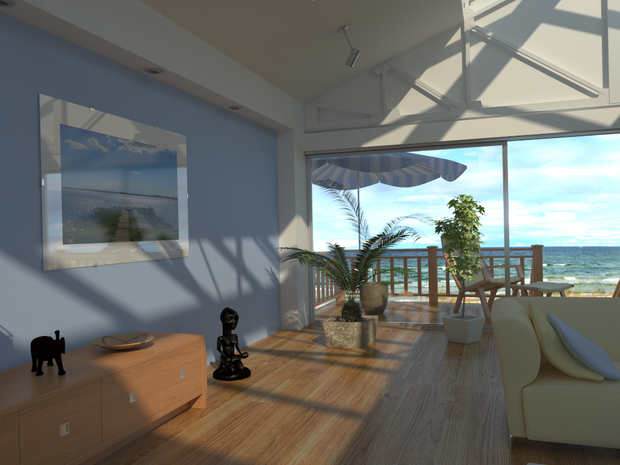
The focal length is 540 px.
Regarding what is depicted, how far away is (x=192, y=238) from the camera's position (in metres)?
4.25

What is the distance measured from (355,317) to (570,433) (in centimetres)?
267

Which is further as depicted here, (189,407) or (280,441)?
(189,407)

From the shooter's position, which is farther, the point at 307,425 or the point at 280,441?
the point at 307,425

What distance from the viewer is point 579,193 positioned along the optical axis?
36.9 ft

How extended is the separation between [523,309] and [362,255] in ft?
6.38

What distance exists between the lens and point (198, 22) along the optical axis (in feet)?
12.5

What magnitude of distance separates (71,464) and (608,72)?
18.0 feet

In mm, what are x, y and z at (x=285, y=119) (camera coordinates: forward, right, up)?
(5656, -258, 1189)

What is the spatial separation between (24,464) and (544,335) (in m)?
2.32

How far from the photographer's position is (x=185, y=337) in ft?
10.7

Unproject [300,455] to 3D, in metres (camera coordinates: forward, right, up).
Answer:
(2.61, -0.05, -1.08)

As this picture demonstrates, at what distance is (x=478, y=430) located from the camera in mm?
2875

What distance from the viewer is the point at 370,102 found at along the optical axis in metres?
6.00

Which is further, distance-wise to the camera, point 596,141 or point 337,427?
point 596,141

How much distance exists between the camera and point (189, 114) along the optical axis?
4.25 metres

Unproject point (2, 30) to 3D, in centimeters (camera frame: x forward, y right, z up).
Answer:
(264, -151, 99)

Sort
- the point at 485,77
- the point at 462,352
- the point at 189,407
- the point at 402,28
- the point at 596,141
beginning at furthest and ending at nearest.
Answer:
the point at 596,141, the point at 485,77, the point at 402,28, the point at 462,352, the point at 189,407

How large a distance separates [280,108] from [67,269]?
10.2 feet

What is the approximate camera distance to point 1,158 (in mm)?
2617

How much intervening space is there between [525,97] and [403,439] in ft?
13.2

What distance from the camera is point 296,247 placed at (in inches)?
233

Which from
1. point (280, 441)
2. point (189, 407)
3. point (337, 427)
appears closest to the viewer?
point (280, 441)
